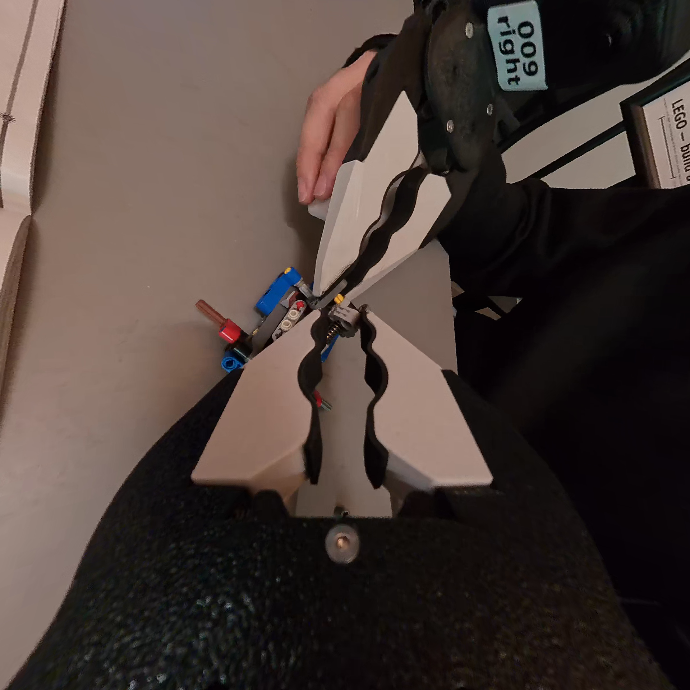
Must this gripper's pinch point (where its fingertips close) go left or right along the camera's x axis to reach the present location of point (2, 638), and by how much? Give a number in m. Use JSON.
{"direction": "left", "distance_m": 0.116}

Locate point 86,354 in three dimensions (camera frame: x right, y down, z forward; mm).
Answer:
(-112, 4, 126)

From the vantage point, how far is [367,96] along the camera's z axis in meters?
0.129

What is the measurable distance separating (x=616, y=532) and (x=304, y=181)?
1.168 ft

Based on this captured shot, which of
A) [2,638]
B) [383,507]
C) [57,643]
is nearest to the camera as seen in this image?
[57,643]

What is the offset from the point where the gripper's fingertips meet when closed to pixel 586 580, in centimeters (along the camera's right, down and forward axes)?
(4.1, 5.4, -10.4)

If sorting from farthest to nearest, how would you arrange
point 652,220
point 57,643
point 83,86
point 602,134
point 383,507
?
1. point 602,134
2. point 652,220
3. point 383,507
4. point 83,86
5. point 57,643

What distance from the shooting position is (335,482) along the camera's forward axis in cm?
19.4

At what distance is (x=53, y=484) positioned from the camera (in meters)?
0.112

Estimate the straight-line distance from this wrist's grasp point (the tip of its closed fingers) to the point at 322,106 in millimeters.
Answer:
119

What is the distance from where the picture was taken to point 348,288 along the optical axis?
153mm

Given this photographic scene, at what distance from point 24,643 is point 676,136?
870mm

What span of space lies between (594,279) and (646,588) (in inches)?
10.72

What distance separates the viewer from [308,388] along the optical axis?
0.324ft

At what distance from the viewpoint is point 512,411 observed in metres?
0.307

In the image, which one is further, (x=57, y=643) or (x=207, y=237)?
(x=207, y=237)

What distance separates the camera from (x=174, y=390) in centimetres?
14.4

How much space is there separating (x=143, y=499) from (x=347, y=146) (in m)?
0.178

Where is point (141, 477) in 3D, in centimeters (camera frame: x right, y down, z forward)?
(-4.6, 3.0, 6.5)

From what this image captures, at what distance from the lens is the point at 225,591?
0.146 feet

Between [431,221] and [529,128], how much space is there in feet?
3.879

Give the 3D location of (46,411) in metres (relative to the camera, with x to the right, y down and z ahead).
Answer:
(-0.118, 0.026, 0.115)

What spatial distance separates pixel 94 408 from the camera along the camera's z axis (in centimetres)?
12.4

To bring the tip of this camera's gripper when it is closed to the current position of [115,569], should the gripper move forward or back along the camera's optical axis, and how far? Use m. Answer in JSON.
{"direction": "back", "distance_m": 0.103}

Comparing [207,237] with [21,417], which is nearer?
[21,417]

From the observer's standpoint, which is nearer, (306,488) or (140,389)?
(140,389)

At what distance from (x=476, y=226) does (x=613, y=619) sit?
13.54 inches
